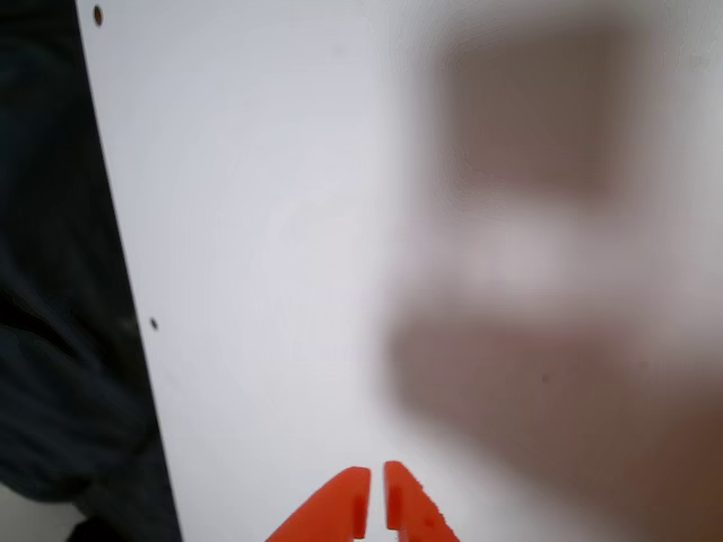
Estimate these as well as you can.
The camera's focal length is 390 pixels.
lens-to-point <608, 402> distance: 11.5 centimeters
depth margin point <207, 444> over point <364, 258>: 11.7 centimeters
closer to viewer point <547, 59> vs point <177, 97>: point <547, 59>
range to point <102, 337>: 38.1 centimeters
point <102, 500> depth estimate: 67.1 centimeters
